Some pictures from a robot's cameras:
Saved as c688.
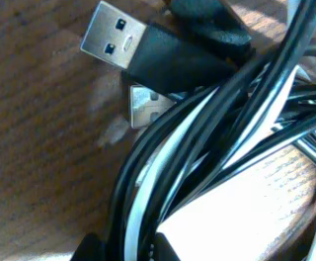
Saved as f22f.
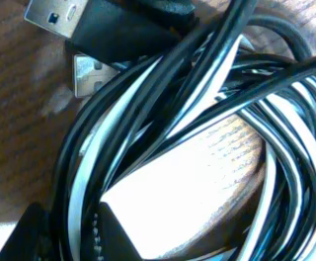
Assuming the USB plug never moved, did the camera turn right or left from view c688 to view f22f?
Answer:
Right.
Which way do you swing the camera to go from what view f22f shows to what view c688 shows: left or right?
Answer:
Left.
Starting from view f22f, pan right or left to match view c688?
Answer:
Left.
